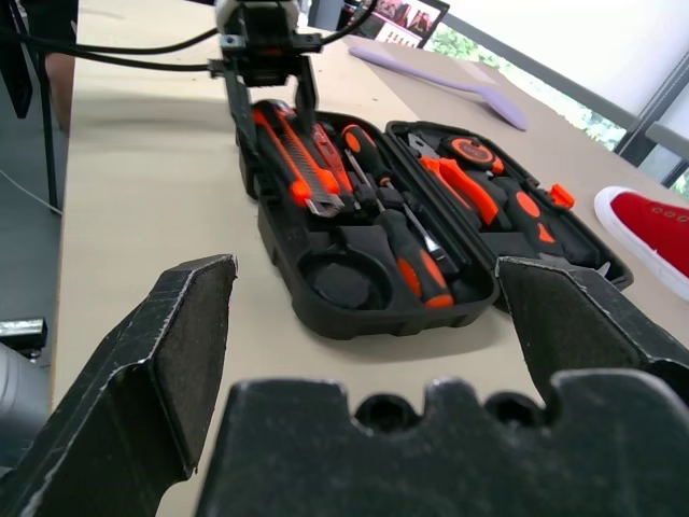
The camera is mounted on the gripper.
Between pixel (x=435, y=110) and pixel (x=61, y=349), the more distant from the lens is pixel (x=435, y=110).
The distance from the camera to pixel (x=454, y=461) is 0.041m.
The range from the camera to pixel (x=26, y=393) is 0.396m.
